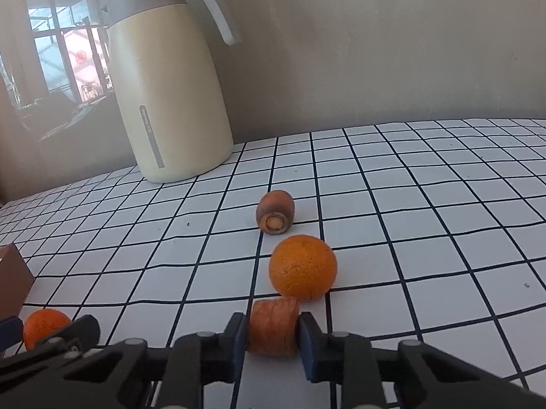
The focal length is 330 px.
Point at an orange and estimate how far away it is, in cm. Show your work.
Pixel: (303, 264)
Opposite edges: (270, 257), (335, 277)
Apparent span = √((335 - 270)² + (277 - 257)²) = 68 px
Physical span ≈ 3.8 cm
Depth = focal length × physical span / apparent span = 330 × 3.8 / 68 = 18.4 cm
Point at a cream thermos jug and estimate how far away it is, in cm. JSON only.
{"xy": [161, 65], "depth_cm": 31.6}
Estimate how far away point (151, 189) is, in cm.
39.3
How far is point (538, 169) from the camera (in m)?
0.264
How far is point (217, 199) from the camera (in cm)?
32.9
